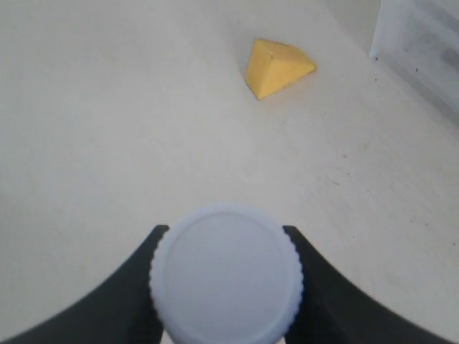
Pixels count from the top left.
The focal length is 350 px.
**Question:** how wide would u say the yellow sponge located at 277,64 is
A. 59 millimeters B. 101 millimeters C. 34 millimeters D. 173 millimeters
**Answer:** A.

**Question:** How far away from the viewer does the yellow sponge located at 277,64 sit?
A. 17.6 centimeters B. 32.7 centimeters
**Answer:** B.

